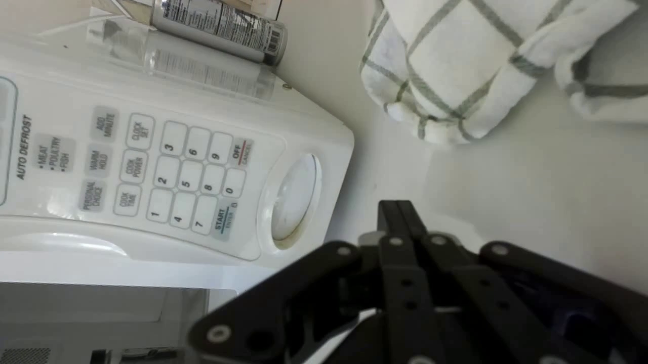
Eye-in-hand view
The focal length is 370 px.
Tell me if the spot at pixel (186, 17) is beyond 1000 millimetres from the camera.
No
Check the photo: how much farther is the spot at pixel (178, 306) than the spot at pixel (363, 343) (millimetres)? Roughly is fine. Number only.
3188
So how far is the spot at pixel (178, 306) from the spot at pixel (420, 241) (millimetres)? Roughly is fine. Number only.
3580
